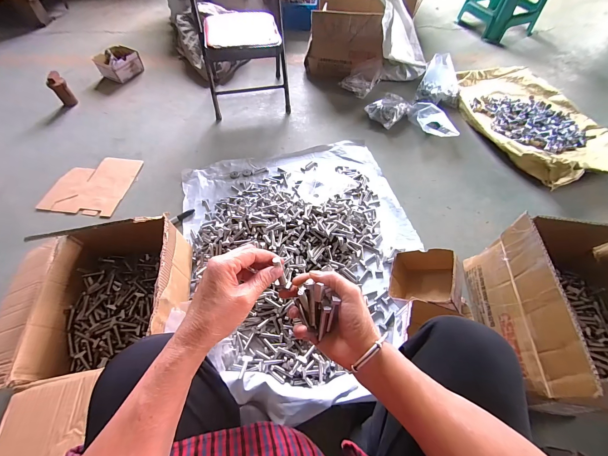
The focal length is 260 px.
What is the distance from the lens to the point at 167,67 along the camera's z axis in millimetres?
1410

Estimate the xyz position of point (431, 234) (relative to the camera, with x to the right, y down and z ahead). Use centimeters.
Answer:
(40.1, 2.0, 83.0)

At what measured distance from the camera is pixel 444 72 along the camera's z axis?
3.581ft

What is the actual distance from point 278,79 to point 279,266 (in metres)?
1.30

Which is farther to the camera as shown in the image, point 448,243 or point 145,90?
point 145,90

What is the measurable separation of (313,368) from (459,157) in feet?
3.22

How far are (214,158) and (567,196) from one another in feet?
4.07

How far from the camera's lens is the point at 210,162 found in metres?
0.99

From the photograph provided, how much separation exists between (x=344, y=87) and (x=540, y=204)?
93.5 centimetres

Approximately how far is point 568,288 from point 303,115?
3.444ft

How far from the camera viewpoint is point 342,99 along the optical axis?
1236 millimetres

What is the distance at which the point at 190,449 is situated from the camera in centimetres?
25.9

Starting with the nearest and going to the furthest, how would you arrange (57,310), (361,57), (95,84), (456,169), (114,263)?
(57,310), (114,263), (456,169), (361,57), (95,84)

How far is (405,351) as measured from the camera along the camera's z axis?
33.8cm

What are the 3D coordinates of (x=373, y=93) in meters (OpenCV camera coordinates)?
(0.328, -0.639, 1.250)

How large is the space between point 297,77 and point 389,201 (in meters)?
0.87

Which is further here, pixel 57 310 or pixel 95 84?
pixel 95 84

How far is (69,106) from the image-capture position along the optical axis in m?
1.20

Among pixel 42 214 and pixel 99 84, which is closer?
pixel 42 214

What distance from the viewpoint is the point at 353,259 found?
2.514 feet

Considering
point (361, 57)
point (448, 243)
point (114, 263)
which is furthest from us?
point (361, 57)

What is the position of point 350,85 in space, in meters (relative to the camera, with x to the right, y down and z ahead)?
(0.222, -0.683, 1.268)

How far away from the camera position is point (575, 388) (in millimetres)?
409
